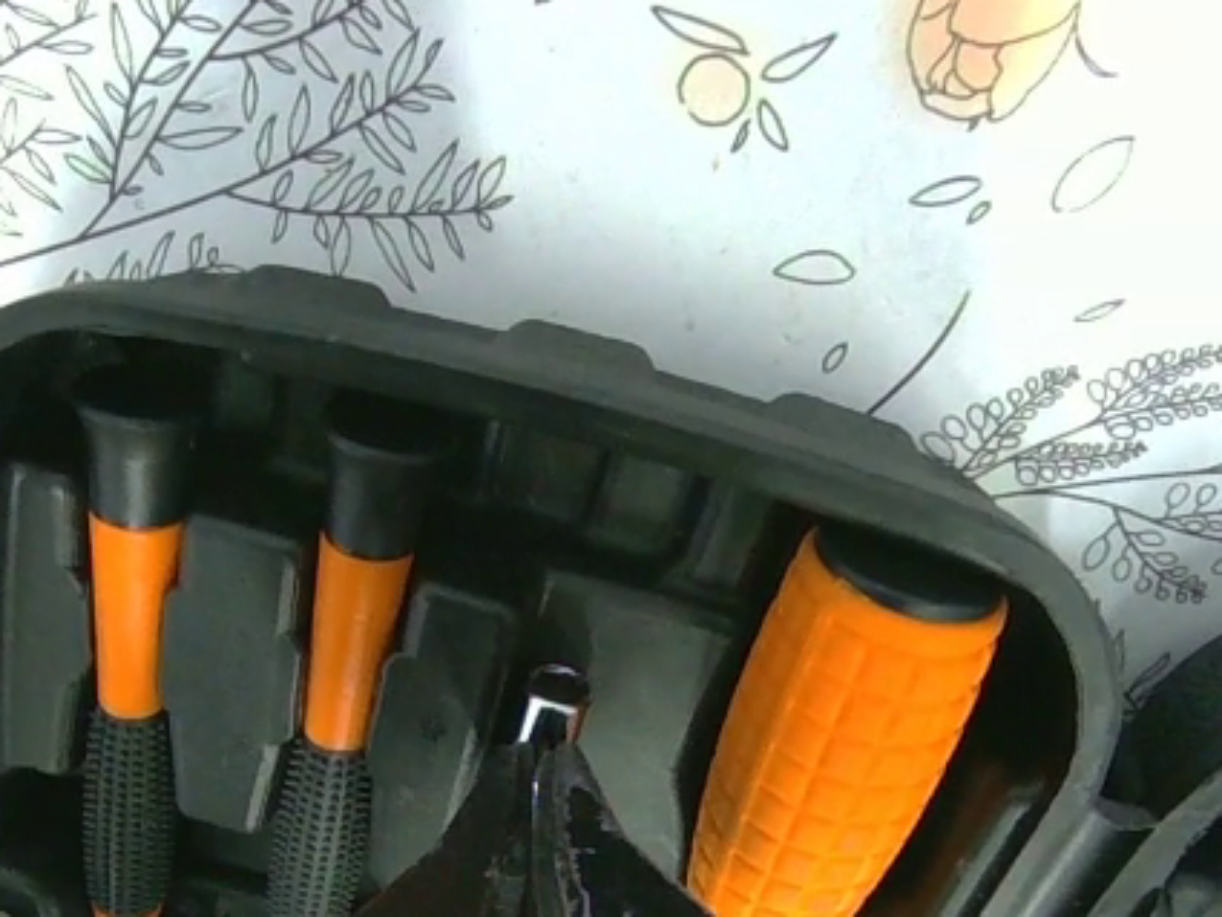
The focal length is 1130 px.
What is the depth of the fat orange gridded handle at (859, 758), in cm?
12.9
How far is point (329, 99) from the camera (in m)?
0.13
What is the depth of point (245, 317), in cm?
11.4
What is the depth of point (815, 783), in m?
0.13
